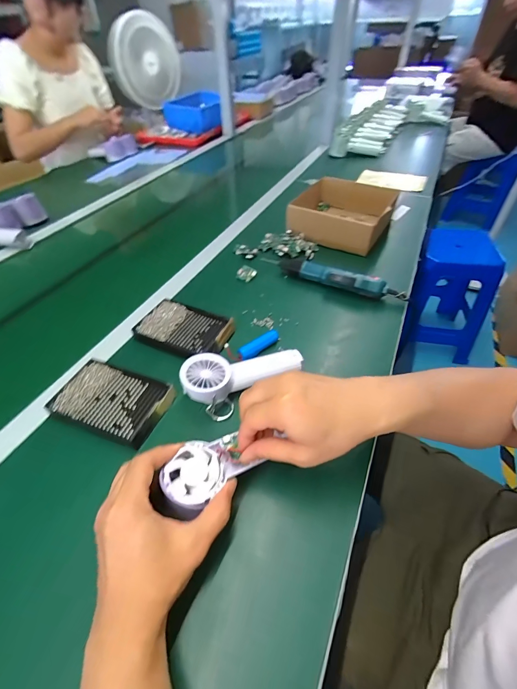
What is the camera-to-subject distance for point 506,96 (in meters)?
1.78

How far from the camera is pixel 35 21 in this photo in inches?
39.54

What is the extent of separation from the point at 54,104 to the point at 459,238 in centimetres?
168.5

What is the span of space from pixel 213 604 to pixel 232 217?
179.7 centimetres

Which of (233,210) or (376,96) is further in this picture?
(376,96)

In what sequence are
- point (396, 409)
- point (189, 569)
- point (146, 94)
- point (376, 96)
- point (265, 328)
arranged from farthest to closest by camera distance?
point (376, 96)
point (146, 94)
point (265, 328)
point (396, 409)
point (189, 569)

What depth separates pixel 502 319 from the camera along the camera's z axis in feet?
4.89

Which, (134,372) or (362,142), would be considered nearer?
(134,372)

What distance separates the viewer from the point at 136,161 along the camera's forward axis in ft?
3.99

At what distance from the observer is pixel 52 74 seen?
3.740 feet

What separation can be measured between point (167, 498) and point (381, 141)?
1.43 m

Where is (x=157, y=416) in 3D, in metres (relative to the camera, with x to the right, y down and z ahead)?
(-0.127, 0.091, 0.393)

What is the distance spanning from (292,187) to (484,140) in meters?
2.07

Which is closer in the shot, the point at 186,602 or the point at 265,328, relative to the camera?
the point at 186,602

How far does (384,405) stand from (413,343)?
1.25 metres

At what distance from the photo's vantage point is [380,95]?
2.06m

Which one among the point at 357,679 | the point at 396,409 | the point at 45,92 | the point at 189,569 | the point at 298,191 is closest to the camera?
the point at 189,569

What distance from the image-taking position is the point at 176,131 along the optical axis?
135.7cm

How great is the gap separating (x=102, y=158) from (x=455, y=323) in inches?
72.18

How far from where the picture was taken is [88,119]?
1.17 meters

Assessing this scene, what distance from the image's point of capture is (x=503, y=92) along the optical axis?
1748 millimetres

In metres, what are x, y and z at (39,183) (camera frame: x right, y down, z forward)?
(-0.975, -0.718, 1.396)

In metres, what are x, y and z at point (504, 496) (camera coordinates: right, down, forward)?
(0.380, 0.235, 0.486)
